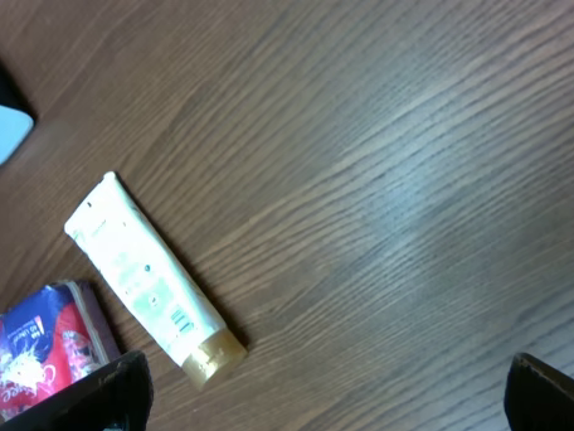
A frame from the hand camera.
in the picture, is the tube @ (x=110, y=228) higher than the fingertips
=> Yes.
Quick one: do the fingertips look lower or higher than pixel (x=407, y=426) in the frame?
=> In the frame, the fingertips appear higher than pixel (x=407, y=426).
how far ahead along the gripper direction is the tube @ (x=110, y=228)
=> Still 0.26 m.
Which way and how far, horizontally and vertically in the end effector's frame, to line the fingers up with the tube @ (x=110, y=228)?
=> Go 0.20 m left and 0.09 m down.
